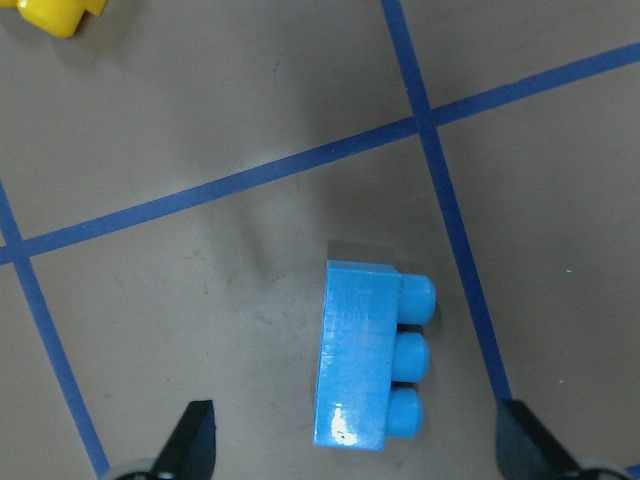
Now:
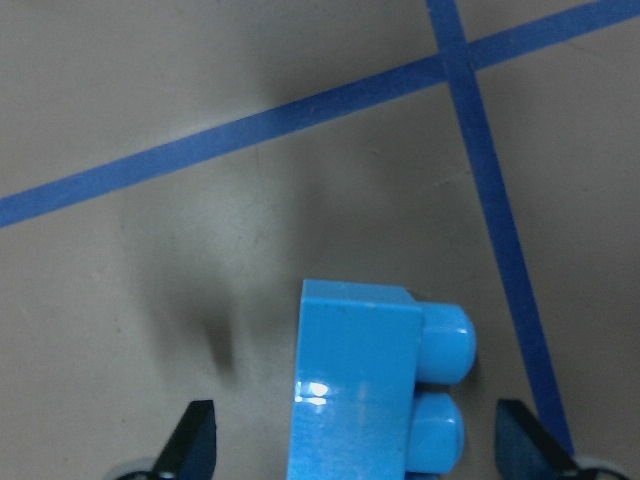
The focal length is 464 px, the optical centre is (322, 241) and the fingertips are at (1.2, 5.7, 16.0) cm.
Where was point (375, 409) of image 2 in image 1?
[373, 337]
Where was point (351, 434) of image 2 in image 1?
[358, 353]
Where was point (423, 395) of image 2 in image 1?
[403, 333]
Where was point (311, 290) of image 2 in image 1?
[333, 265]
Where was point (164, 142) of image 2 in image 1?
[239, 171]
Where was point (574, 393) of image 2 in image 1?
[506, 335]
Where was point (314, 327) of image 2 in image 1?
[335, 286]
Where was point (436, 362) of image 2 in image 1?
[411, 309]
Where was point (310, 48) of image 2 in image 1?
[332, 112]
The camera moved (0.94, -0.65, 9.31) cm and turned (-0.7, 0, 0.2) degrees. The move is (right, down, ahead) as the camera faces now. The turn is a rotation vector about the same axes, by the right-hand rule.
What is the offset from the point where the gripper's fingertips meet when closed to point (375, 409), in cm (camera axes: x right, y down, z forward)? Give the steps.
Match in image 1: (373, 337)
Lens distortion: small
With the camera's turn undone = (373, 337) rotated by (0.7, 0, -0.2) degrees = (373, 331)
Shift in y = 331 − 409 = -78 px
Pixels from centre = 331 − 241 = 90 px
Depth = (focal length × move down − pixels from centre × move ahead) ÷ shift = (464 × (-0.65) − 90 × 9.31) ÷ (-78) = (-301.6 − 837.9) ÷ (-78) = -1139.5 ÷ (-78) = 14.6 cm
Right of the camera = (x − centre x) × depth ÷ focal length = (375 − 322) × 14.6 ÷ 464 = 1.7 cm
Down from the camera = (y − centre y) × depth ÷ focal length = (409 − 241) × 14.6 ÷ 464 = 5.3 cm
From the fingertips = (right, down, depth) − fingertips = (1.7, 5.3, 14.6) − (1.2, 5.7, 16.0) = (0.5, -0.4, -1.4) cm
Between the fingers? yes
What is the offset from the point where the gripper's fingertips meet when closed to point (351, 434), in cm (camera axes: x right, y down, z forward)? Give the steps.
Match in image 1: (358, 353)
Lens distortion: small
With the camera's turn undone = (358, 353) rotated by (0.7, 0, -0.2) degrees = (358, 347)
Shift in y = 347 − 434 = -87 px
Pixels from centre = 347 − 241 = 106 px
Depth = (focal length × move down − pixels from centre × move ahead) ÷ shift = (464 × (-0.65) − 106 × 9.31) ÷ (-87) = (-301.6 − 986.86) ÷ (-87) = -1288.46 ÷ (-87) = 14.8 cm
Right of the camera = (x − centre x) × depth ÷ focal length = (351 − 322) × 14.8 ÷ 464 = 0.9 cm
Down from the camera = (y − centre y) × depth ÷ focal length = (434 − 241) × 14.8 ÷ 464 = 6.2 cm
From the fingertips = (right, down, depth) − fingertips = (0.9, 6.2, 14.8) − (1.2, 5.7, 16.0) = (-0.3, 0.5, -1.2) cm
Between the fingers? yes
